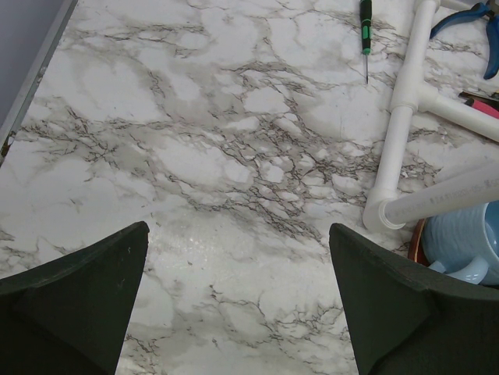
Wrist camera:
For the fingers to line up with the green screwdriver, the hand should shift 17.5 cm to the right.
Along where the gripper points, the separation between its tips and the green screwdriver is 40.4 cm.
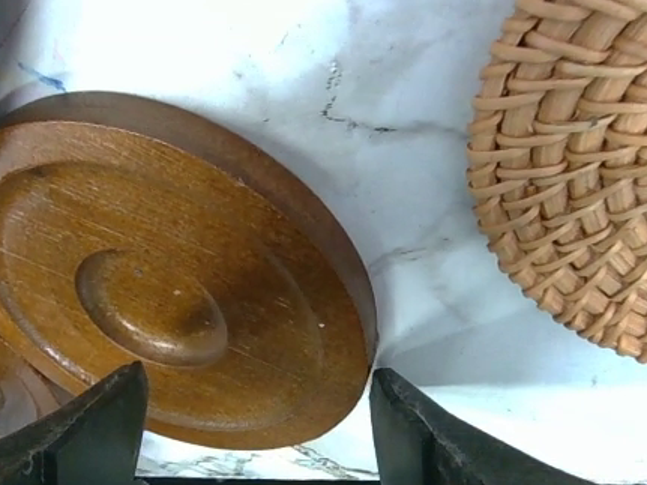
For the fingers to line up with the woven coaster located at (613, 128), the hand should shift 5.5 cm to the right.
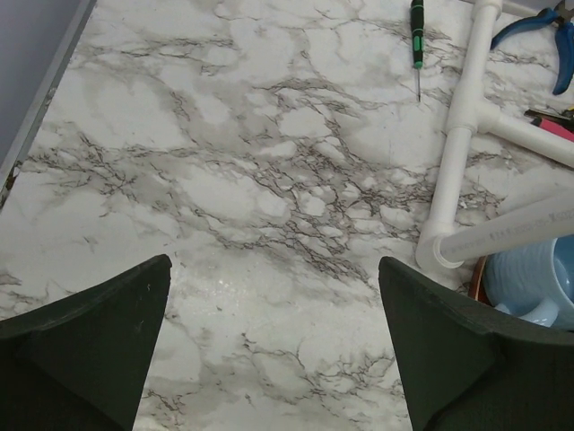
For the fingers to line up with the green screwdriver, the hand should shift 16.9 cm to the right.
